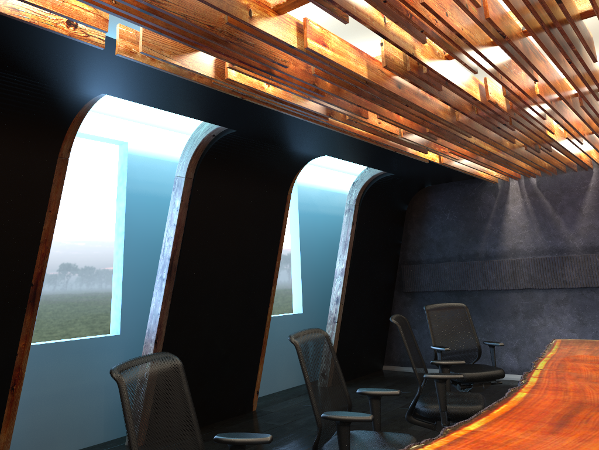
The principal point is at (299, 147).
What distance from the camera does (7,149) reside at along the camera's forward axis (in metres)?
4.01

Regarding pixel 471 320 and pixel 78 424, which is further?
pixel 471 320

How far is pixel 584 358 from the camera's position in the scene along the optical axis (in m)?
4.26

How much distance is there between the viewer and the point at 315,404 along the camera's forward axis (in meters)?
2.99

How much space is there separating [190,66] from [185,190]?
2305 mm

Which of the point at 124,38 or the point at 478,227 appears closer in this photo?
the point at 124,38

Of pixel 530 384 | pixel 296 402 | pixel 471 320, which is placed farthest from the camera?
pixel 296 402

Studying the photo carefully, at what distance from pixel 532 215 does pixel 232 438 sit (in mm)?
6605

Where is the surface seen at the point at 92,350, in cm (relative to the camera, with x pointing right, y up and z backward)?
(-220, -216, -546)

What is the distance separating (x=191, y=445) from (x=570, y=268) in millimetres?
6622

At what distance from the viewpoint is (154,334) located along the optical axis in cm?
526

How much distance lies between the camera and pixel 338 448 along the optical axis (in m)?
2.84

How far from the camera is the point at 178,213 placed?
211 inches

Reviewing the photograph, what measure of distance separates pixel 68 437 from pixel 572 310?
6579 mm

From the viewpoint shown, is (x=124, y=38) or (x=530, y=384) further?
(x=530, y=384)

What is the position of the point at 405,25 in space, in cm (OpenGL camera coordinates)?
(61, 70, -293)

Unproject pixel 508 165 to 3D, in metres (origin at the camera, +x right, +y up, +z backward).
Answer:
(2.77, -0.23, -6.79)

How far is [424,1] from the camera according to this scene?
2.68 m

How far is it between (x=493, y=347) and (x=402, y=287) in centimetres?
341

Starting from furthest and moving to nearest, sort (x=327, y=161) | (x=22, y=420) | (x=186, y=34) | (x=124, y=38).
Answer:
(x=327, y=161) → (x=22, y=420) → (x=124, y=38) → (x=186, y=34)

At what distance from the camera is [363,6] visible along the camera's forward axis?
288 cm

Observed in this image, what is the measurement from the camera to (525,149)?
5986mm

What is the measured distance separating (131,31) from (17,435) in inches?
159
